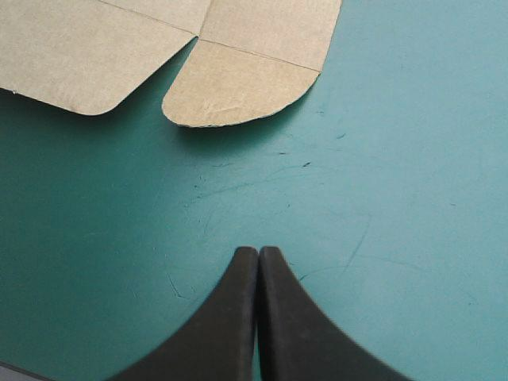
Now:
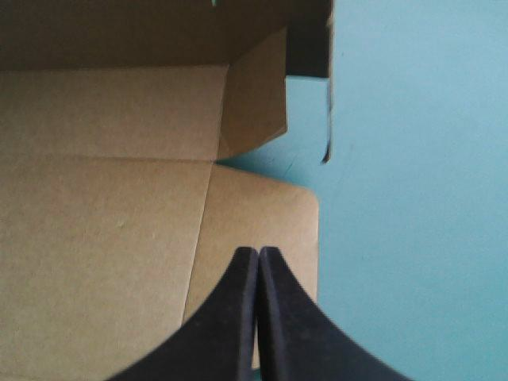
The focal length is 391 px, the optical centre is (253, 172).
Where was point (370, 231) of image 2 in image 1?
[410, 38]
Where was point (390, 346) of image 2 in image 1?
[426, 165]
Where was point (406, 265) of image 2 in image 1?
[451, 76]
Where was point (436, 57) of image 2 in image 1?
out of view
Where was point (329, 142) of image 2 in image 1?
out of view
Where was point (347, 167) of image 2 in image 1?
out of view
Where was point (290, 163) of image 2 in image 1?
out of view
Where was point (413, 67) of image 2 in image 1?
out of view
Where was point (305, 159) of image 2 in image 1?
out of view
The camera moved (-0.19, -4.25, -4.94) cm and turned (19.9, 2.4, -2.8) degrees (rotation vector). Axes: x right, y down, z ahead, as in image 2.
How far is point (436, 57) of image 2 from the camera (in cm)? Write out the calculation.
Match in image 1: out of view, so can't triangulate
Estimated depth ≈ 51.0 cm
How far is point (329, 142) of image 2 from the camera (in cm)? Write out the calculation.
Match in image 1: out of view, so can't triangulate
Estimated depth ≈ 42.8 cm
